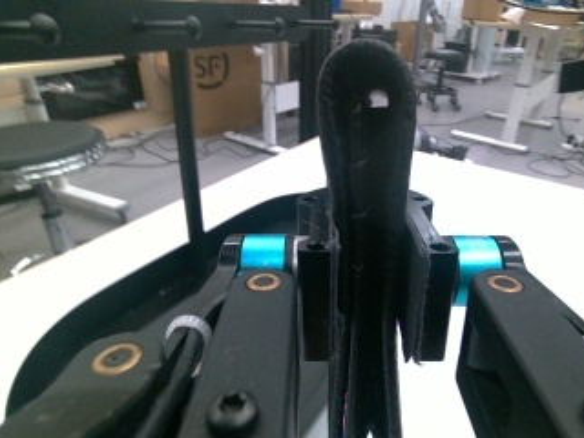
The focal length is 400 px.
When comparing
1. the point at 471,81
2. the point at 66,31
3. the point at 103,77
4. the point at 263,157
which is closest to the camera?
the point at 66,31

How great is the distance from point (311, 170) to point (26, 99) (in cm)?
152.7

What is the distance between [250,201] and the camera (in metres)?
0.452

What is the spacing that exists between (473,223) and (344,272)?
34.9 cm

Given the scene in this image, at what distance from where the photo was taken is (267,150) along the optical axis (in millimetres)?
2362

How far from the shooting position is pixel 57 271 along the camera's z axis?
35.6cm

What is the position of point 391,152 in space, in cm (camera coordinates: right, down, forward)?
(2.0, -1.3, 7.8)

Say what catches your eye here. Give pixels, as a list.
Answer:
- wallet (367,181)

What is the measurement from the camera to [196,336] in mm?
70

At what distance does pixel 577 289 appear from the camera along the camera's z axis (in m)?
0.299

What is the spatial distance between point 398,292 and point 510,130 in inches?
106.45

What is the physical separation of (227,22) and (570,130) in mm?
3216

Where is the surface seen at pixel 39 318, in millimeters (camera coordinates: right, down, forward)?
(-178, 70, 295)

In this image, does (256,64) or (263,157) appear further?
(256,64)

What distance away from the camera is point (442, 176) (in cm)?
49.8

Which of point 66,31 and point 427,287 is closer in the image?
point 427,287

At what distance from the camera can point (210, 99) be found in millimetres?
2484

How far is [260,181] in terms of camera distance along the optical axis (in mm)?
508
